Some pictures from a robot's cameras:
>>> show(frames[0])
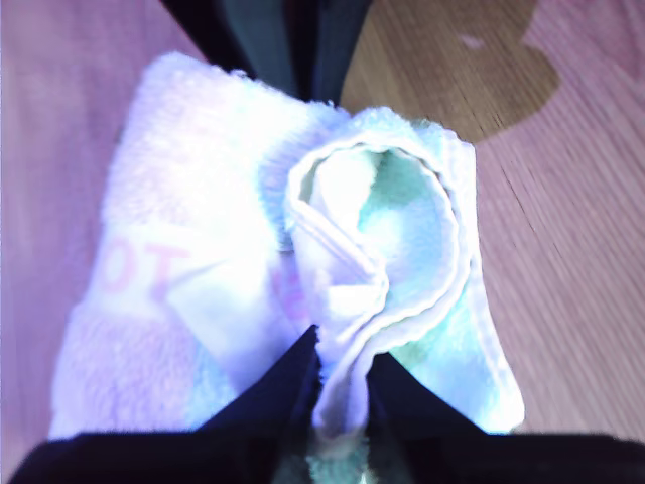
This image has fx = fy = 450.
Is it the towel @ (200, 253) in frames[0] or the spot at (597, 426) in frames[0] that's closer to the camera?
It looks like the towel @ (200, 253) in frames[0] is nearer.
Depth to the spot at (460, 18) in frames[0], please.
Somewhere near 0.20 meters.
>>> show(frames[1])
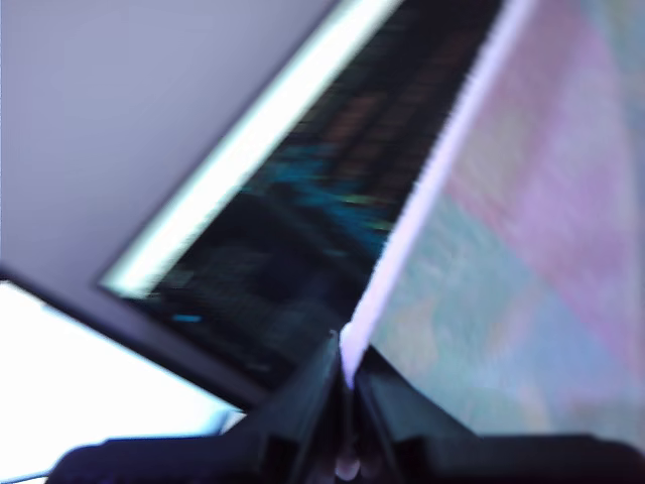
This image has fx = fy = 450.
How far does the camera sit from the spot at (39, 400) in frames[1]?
About 0.32 meters.
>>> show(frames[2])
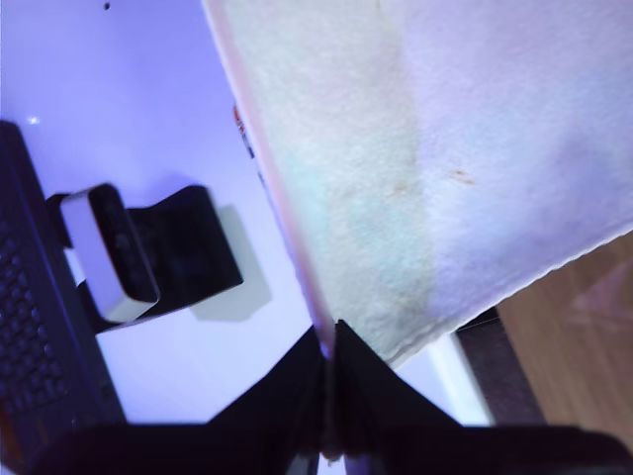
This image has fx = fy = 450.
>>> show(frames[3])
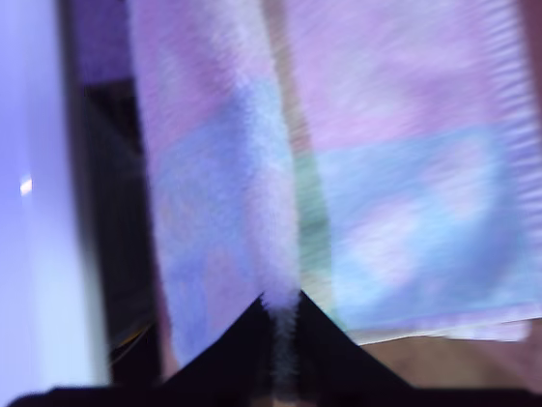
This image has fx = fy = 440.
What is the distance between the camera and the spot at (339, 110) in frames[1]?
0.32 meters from the camera.
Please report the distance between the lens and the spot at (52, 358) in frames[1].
Roughly 0.32 meters from the viewpoint.
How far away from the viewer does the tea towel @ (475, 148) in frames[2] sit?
I'd estimate 0.20 meters.
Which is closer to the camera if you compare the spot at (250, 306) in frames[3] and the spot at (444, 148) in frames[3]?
The spot at (250, 306) in frames[3] is closest.
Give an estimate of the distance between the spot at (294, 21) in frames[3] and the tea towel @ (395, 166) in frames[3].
About 0.08 meters apart.
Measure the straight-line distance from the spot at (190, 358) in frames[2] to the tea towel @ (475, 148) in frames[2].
Close to 0.29 meters.
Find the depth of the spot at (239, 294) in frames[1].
It's about 0.34 meters away.
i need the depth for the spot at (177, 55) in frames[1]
I'd say 0.31 meters.
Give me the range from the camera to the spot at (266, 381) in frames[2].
Approximately 0.09 meters.
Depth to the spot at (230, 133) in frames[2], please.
The depth is 0.34 meters.
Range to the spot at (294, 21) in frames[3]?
Maybe 0.20 meters.
